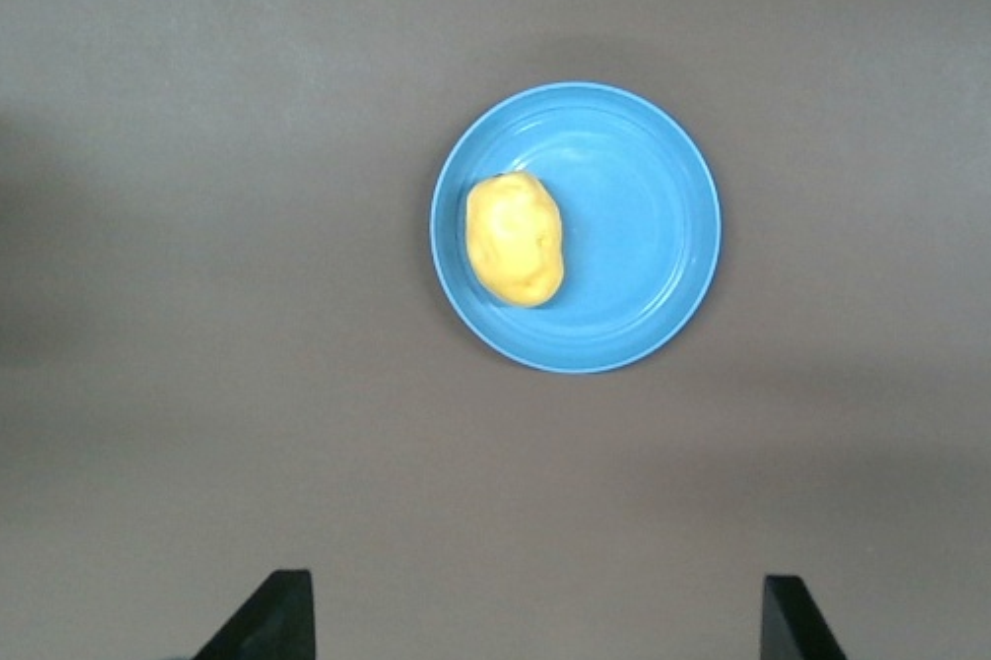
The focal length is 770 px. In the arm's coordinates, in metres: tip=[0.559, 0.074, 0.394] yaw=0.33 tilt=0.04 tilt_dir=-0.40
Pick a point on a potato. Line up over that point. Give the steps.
Potato: pixel (515, 237)
Spot straight below the gripper: (558, 318)
Error right in the picture ≈ -0.027 m
Error up in the picture ≈ 0.061 m
Picture right, in the arm's axes = (cos(yaw), sin(yaw)) = (cos(0.33), sin(0.33)) = (0.946, 0.324)
Picture up, in the arm's axes = (-sin(yaw), cos(yaw)) = (-0.324, 0.946)
Move = error right × picture right + error up × picture up = -0.027 × (0.946, 0.324) + 0.061 × (-0.324, 0.946) = (-0.045, 0.049) m
New position = tip + move = (0.559, 0.074) + (-0.045, 0.049) = (0.514, 0.123) m
Distance to move = √((-0.045)² + 0.049²) = 0.067 m
Lined up before the move (within 0.02 m)? 0.067 ≥ 0.02, so no
